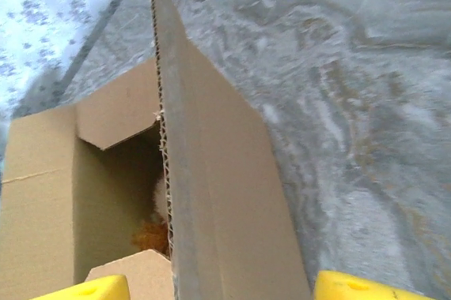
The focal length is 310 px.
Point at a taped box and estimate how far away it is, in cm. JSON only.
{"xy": [85, 162], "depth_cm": 28.2}
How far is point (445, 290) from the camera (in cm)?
25.5
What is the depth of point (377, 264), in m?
0.28
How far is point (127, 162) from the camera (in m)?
0.34
